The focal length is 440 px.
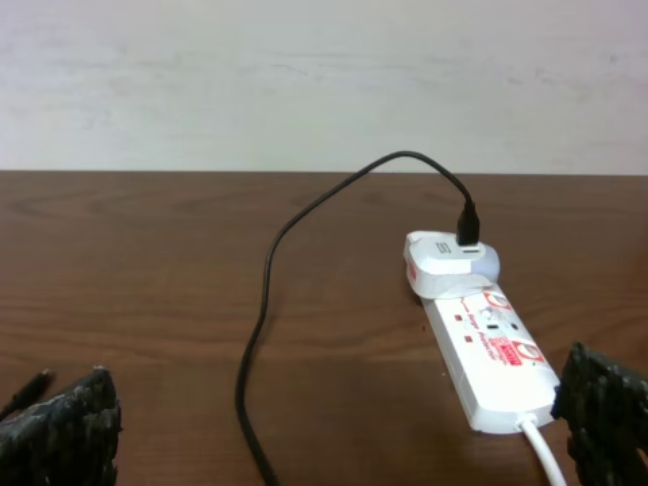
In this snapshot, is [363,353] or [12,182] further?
[12,182]

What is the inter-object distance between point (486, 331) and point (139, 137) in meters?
0.498

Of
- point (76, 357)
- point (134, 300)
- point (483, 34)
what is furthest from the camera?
point (483, 34)

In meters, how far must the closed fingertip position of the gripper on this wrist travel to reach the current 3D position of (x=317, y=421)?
0.199

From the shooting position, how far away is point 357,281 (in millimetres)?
402

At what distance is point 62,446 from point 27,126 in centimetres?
63.1

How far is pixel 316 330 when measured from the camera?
1.144 feet

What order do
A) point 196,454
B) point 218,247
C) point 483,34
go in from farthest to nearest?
1. point 483,34
2. point 218,247
3. point 196,454

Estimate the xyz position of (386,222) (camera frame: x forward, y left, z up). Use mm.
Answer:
(499, -71, 24)

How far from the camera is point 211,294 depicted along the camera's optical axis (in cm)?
38.2

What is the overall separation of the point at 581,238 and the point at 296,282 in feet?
1.053

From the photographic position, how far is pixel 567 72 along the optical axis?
1.831ft

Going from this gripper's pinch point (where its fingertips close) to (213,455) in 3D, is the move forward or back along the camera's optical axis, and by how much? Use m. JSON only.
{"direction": "forward", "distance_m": 0.161}

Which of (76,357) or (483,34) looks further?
(483,34)

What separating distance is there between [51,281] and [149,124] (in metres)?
0.264

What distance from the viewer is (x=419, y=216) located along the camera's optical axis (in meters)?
0.513

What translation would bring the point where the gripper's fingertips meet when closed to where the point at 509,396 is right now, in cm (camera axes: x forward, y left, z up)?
(17.2, -11.4, -6.0)

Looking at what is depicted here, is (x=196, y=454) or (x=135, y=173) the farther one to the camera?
(x=135, y=173)

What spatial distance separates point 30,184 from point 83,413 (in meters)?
0.601

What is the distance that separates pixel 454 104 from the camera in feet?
1.891

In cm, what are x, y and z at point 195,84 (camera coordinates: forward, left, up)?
(55.0, 16.2, 20.0)

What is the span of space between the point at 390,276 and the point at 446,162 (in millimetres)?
277

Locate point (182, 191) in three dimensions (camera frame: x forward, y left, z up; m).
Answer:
(0.558, 0.180, 0.066)

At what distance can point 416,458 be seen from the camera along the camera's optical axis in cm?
25.7

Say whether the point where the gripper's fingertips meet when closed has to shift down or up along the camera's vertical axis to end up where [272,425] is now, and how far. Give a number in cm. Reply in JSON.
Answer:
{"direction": "down", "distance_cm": 8.0}

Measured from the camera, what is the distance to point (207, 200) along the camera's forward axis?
537 millimetres

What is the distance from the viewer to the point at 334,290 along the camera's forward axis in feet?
1.279
